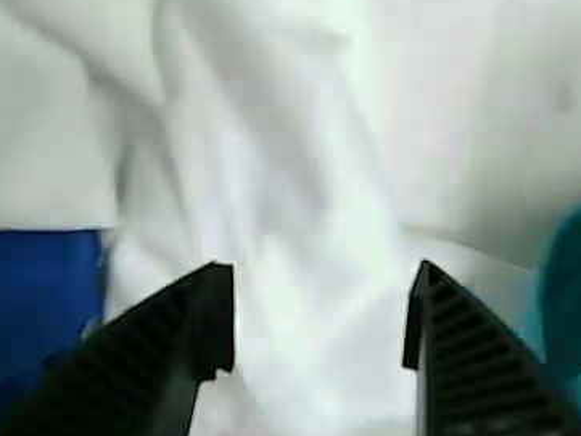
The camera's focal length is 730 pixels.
(1) If I'm looking through this camera, how far away is the spot at pixel [472, 349]? Round it. Spell it out.
Solution: eleven centimetres
(2) The spot at pixel [179, 150] to the spot at pixel [21, 420], how far? Round it. Spell it out.
Solution: thirteen centimetres
(3) Depth-wise, which is further back, the spot at pixel [544, 177] or the spot at pixel [21, 420]?
Solution: the spot at pixel [544, 177]
(4) Work out how far the spot at pixel [330, 226] is from the camera's viewpoint. Round it. Spell it out.
Solution: twenty-one centimetres
